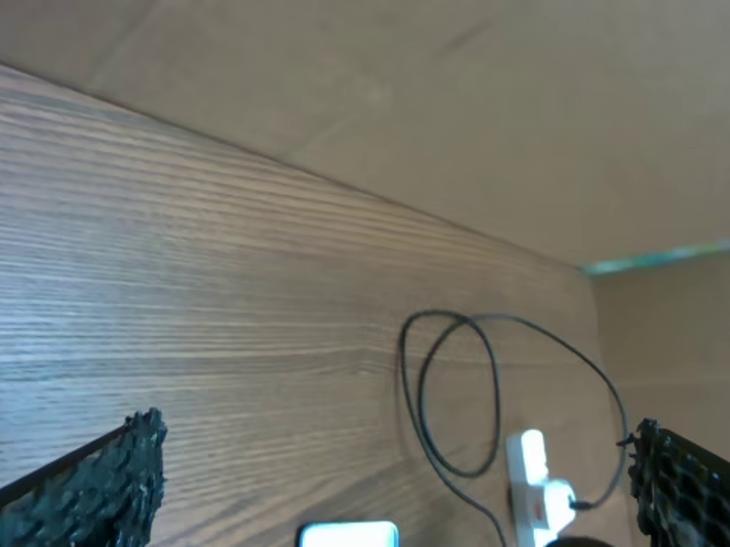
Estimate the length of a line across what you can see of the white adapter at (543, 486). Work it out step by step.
Physical span ≈ 6.8 cm
Opposite edges: (512, 490), (571, 484)
Span in pixels = √((571 - 512)² + (490 - 484)²) = 59 px
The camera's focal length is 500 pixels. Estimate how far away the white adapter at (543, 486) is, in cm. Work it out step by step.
Depth = focal length × physical span / span in pixels = 500 × 6.8 / 59 = 57.6 cm
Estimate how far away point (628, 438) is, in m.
0.888
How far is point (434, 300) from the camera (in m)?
0.540
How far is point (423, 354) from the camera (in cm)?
50.7
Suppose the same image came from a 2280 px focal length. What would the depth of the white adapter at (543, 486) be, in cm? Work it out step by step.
Depth = focal length × physical span / span in pixels = 2280 × 6.8 / 59 = 262.8 cm
